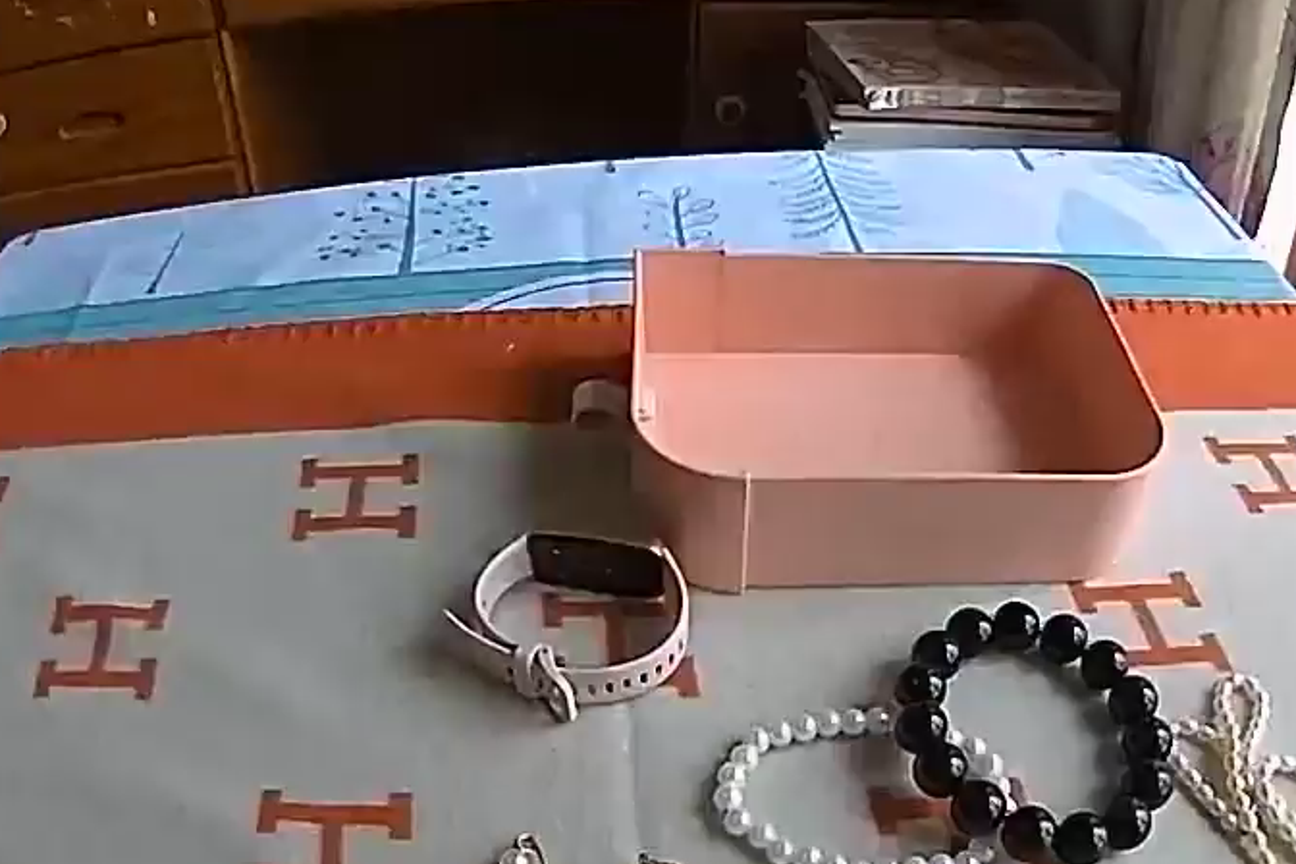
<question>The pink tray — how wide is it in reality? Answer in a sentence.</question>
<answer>The pink tray measures 19.2 centimeters across.</answer>
